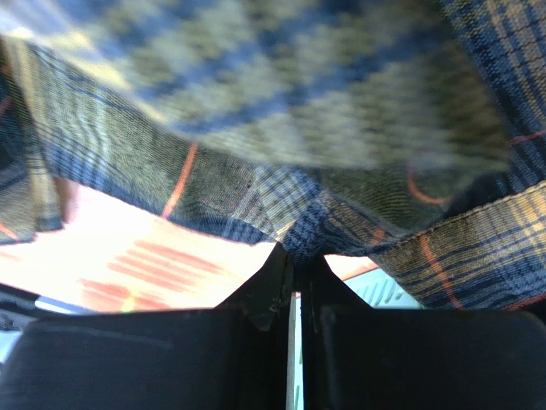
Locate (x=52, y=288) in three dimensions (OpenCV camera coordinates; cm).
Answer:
(-16.8, 6.4, 29.1)

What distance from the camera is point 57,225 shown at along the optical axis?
0.20m

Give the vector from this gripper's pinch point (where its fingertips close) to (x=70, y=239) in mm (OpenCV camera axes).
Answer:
(-123, 3, 63)

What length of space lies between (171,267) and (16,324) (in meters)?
0.25

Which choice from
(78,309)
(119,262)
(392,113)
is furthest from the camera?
(78,309)

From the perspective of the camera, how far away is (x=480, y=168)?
0.372 ft

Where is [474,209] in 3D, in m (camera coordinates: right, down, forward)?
(0.072, 0.002, 0.126)

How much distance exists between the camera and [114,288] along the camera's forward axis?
271mm

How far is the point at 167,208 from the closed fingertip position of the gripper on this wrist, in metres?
0.06

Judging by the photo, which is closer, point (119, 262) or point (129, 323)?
point (129, 323)

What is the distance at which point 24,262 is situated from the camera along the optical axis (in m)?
0.25

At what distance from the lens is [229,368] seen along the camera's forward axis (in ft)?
0.11

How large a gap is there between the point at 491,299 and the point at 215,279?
0.15 m

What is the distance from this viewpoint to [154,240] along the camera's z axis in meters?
0.20

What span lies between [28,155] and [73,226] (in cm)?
5.6

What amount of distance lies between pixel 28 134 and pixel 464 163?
158mm

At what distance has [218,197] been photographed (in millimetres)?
148

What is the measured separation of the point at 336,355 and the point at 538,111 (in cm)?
10.5

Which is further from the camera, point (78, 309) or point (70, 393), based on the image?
point (78, 309)

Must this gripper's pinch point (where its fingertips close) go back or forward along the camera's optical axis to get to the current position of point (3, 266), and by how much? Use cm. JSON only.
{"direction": "forward", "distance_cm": 11.6}

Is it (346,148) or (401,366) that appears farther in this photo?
(346,148)

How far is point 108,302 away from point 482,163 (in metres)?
0.29

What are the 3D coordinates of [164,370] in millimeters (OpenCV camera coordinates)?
(-9, 14, 32)

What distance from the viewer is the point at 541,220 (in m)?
0.12

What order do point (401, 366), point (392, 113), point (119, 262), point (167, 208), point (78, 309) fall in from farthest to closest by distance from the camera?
point (78, 309) → point (119, 262) → point (167, 208) → point (392, 113) → point (401, 366)

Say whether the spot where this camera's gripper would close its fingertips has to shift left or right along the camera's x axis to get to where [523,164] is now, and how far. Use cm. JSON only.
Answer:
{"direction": "right", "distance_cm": 7.0}

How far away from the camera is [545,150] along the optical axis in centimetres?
10.7
